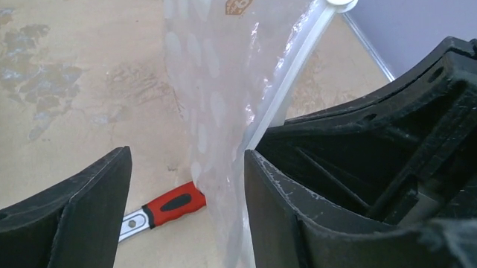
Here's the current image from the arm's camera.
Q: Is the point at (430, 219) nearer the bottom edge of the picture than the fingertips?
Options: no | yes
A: yes
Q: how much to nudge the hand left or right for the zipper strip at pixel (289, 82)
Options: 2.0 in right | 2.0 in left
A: 2.0 in right
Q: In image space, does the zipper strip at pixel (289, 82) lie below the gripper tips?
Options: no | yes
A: no
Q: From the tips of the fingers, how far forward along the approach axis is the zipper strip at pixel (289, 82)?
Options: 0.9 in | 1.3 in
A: 1.3 in
